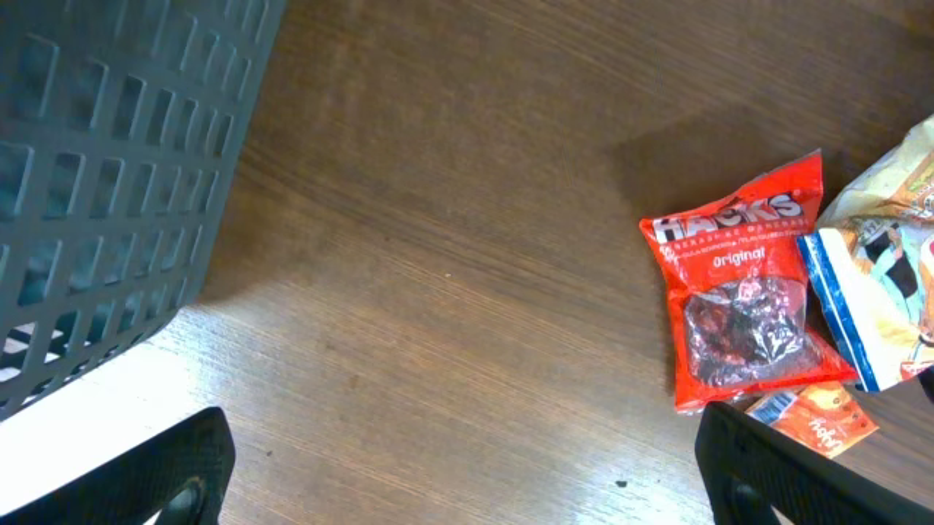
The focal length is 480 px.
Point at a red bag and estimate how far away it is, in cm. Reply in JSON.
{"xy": [734, 271], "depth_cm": 30.1}
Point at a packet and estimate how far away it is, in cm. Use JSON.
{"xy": [867, 253], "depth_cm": 28.4}
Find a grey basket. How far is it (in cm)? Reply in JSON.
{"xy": [132, 73], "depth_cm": 19.6}
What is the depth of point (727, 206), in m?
0.30
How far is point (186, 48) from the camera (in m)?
0.23
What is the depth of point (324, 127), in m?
0.34
